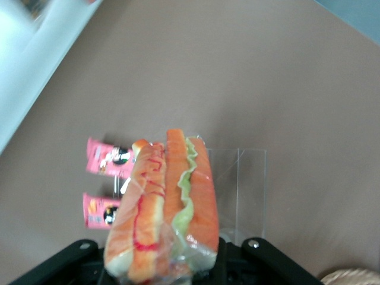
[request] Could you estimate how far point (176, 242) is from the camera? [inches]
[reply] ~3.4 in
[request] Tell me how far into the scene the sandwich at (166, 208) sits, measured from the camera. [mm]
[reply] ~97 mm
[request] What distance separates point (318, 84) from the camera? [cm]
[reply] ~45.1 cm
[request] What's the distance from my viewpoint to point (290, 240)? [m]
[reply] ~0.448 m
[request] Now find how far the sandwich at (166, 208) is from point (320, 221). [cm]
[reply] ~45.7 cm
